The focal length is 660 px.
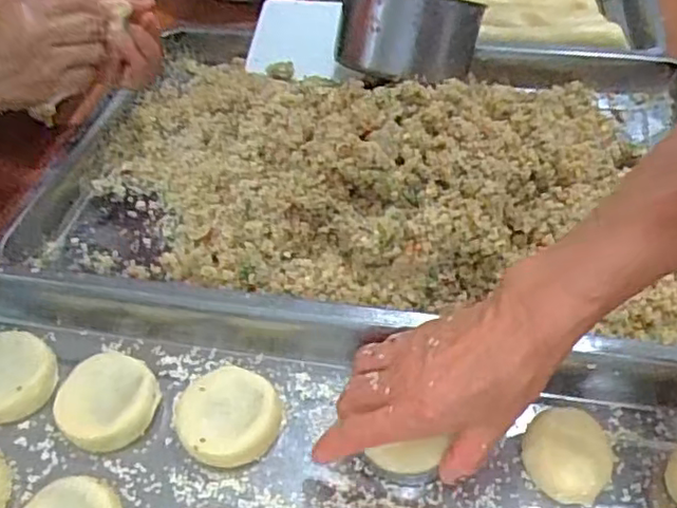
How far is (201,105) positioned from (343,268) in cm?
31.3

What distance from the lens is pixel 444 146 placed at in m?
0.53

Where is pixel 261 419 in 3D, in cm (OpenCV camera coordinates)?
(-4.6, 10.0, 39.8)

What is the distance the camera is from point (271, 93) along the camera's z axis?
25.71 inches

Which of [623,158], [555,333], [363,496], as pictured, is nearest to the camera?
[555,333]

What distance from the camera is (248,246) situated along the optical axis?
1.765ft

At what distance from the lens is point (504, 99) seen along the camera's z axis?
56.5 centimetres

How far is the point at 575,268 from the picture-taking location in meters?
0.31

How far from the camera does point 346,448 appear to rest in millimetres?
365

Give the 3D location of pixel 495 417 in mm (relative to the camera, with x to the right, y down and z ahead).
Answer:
(81, 85, 335)

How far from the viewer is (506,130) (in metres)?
0.55

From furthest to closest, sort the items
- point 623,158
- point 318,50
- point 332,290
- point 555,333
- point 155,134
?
1. point 318,50
2. point 155,134
3. point 623,158
4. point 332,290
5. point 555,333

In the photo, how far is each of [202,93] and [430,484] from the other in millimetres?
516

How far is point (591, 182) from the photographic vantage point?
568 mm

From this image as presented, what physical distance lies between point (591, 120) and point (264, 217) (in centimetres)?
35.6

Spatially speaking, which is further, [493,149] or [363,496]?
[493,149]

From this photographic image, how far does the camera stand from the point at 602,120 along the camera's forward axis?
666 mm

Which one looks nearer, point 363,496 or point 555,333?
point 555,333

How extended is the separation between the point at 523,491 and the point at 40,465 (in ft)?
0.97

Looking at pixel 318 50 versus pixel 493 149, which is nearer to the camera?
pixel 493 149

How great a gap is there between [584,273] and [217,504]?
0.820 feet

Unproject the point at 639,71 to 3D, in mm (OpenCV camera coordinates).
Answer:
(313, -190, 675)

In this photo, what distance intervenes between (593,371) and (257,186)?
0.955 ft
